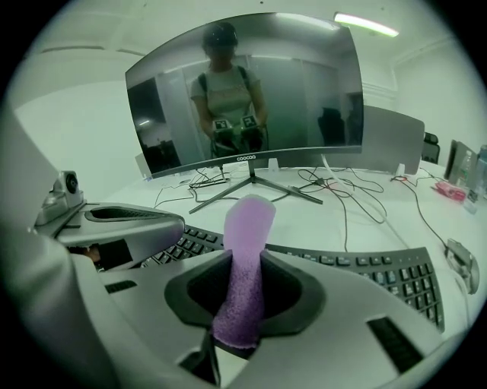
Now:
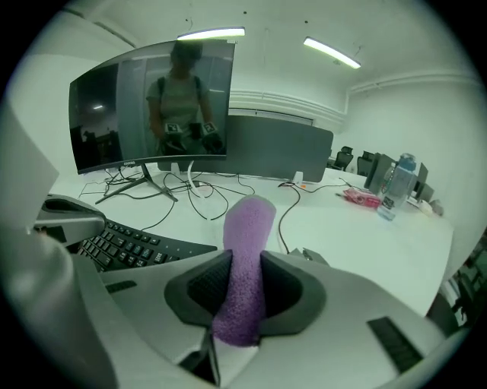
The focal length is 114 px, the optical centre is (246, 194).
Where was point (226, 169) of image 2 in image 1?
[333, 163]
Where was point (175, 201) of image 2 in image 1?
[318, 203]
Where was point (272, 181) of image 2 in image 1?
[380, 174]
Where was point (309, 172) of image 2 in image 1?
[408, 164]
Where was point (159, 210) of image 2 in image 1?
[313, 217]
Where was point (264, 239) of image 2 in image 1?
moved
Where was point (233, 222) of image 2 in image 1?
moved
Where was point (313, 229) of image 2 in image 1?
out of view
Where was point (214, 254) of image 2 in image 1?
on the gripper
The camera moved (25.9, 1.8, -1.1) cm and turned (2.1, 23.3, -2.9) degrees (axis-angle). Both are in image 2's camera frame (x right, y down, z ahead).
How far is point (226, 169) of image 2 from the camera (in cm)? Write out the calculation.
Same point in image 1: (333, 163)
Lens distortion: too large to triangulate
Depth by eye ≈ 49.2 cm
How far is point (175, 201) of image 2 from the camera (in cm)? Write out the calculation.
Same point in image 1: (318, 203)
Lens distortion: too large to triangulate
Depth by eye ≈ 29.0 cm
